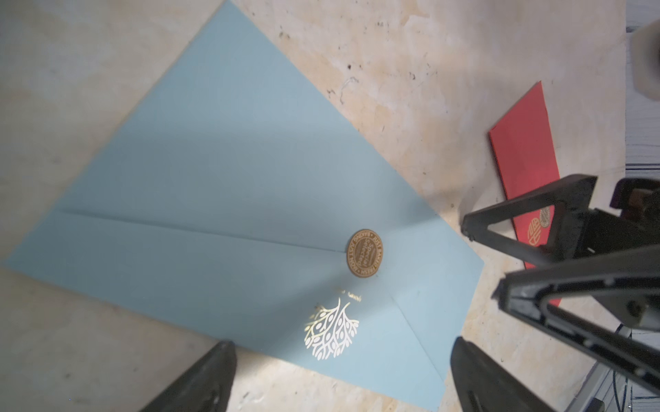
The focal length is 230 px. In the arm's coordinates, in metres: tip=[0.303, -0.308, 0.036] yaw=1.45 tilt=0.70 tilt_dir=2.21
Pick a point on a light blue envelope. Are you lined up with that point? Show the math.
Light blue envelope: pixel (250, 178)
Where the gripper would land if lowered straight down: (316, 328)
Gap right in the picture ~ -0.031 m
Gap up in the picture ~ 0.066 m
Picture right, in the arm's axes = (cos(yaw), sin(yaw)) = (cos(1.45), sin(1.45)) = (0.121, 0.993)
Picture up, in the arm's axes = (-sin(yaw), cos(yaw)) = (-0.993, 0.121)
Move = gap right * picture right + gap up * picture up = -0.031 * (0.121, 0.993) + 0.066 * (-0.993, 0.121) = (-0.069, -0.023) m
Target = tip + move = (0.303, -0.308) + (-0.069, -0.023) = (0.234, -0.331) m
Distance to move = sqrt((-0.069)**2 + (-0.023)**2) = 0.073 m
Lined up (within 0.02 m)? 0.073 >= 0.02, so no
